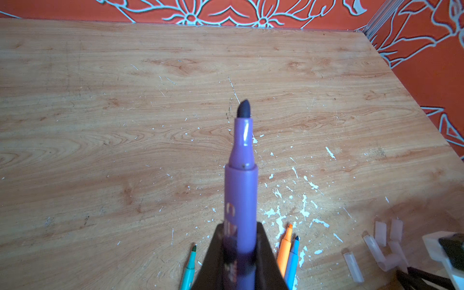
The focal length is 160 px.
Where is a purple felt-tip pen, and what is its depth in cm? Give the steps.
Location: (240, 187)
Edges: (224, 194), (256, 195)
Apparent size = √((256 - 224)² + (195 - 194)²) = 32 px
Physical size ≈ 1.4 cm
Distance = focal length · physical size / apparent size = 160 · 1.4 / 32 = 7.0 cm
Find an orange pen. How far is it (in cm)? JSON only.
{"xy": [286, 244], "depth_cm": 26.3}
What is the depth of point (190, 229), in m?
0.259
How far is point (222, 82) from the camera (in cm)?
40.1
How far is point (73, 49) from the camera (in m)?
0.369
